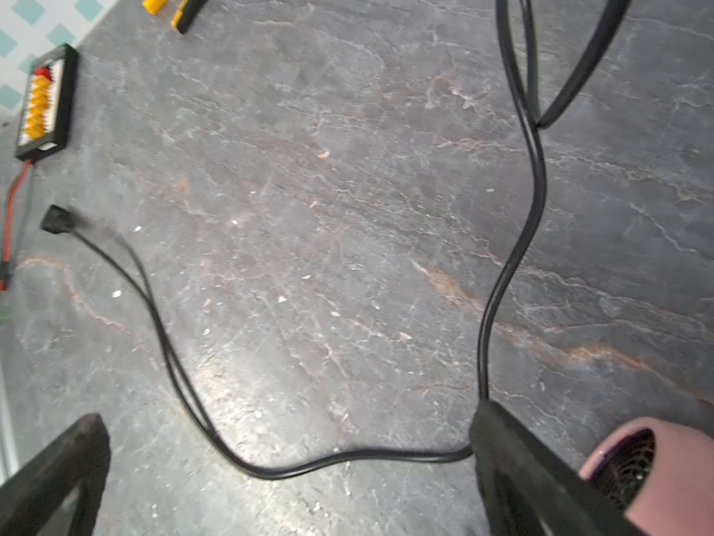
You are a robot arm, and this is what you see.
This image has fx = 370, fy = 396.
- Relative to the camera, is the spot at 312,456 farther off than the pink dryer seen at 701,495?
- yes
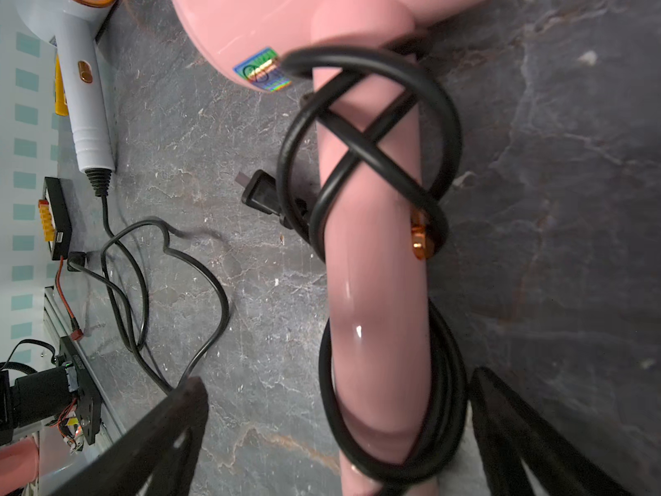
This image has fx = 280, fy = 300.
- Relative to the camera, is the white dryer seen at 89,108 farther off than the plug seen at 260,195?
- yes
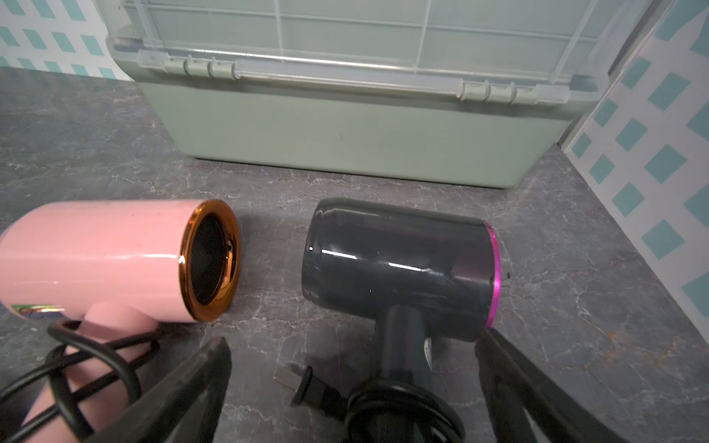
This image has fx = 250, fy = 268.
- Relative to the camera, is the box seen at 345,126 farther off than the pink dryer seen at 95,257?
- yes
